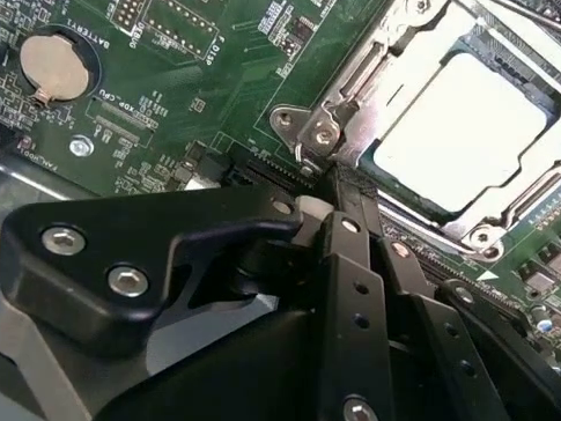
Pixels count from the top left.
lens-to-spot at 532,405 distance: 9.3 cm
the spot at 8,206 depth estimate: 15.8 cm
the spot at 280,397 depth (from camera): 7.0 cm
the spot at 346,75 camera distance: 13.7 cm
